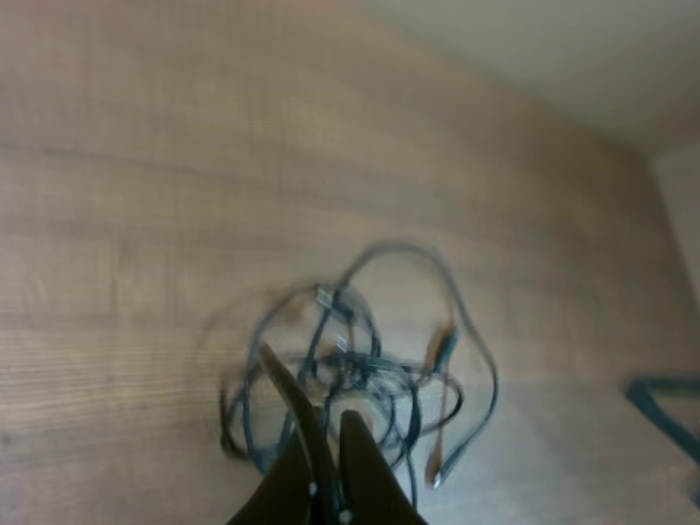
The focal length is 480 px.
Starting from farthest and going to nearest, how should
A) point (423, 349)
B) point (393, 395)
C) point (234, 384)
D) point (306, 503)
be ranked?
point (423, 349), point (393, 395), point (234, 384), point (306, 503)

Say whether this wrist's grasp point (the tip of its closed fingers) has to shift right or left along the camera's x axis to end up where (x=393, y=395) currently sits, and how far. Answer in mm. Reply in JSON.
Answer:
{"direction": "right", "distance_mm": 36}

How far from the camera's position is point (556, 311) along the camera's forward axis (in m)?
0.54

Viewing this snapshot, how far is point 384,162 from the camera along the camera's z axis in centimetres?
44.1

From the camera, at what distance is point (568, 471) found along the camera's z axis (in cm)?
46.5

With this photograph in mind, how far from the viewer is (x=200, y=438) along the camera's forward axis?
269 mm

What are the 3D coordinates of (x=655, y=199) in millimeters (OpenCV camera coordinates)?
(550, -114, 860)

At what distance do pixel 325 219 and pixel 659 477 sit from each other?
52.2cm

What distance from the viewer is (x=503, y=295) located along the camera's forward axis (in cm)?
49.1

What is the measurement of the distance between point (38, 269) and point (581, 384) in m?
0.53

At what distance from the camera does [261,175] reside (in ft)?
1.16

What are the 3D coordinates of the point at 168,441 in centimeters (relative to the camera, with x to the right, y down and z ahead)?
(-10.1, 9.9, 25.8)

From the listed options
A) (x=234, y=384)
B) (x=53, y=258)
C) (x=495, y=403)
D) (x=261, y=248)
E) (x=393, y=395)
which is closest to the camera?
(x=53, y=258)

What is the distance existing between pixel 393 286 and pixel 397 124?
0.17m

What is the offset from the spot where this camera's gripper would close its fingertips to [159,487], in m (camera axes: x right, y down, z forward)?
(-0.098, 0.087, 0.153)

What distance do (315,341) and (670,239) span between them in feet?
2.57

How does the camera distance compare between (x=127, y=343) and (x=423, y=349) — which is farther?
(x=423, y=349)

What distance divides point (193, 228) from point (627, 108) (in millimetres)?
699

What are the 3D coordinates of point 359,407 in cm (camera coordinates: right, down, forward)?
(0.7, 10.5, 34.1)

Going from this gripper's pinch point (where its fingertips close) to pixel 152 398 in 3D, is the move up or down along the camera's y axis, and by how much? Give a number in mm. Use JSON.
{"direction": "down", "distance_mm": 42}

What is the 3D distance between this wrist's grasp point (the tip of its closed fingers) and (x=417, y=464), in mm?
293

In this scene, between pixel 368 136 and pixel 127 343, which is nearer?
pixel 127 343

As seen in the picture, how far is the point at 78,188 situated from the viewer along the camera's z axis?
270mm

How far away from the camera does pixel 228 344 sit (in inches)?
11.67

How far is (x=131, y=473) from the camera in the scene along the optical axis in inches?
9.57

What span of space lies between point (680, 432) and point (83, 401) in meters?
0.34

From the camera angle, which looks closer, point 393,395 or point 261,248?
point 261,248
